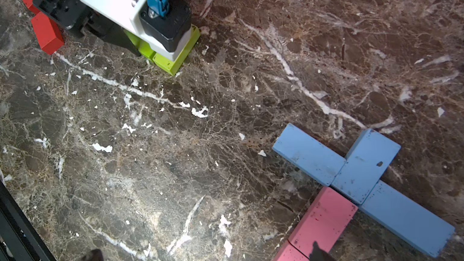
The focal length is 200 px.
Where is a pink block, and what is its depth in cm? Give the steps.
Position in the image: (331, 212)
Edges: (303, 253), (342, 196)
Size in the image = sqrt((342 - 303)**2 + (253 - 196)**2) = 69 px
Real size ~ 6.0 cm
Depth = focal length * real size / size in the image = 200 * 6.0 / 69 = 17.4 cm
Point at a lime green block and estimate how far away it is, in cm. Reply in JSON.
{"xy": [172, 69], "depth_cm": 24.7}
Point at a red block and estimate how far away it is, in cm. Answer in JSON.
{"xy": [45, 28], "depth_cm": 30.6}
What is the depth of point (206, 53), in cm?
25.3
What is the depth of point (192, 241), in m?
0.221
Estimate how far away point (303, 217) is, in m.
0.194
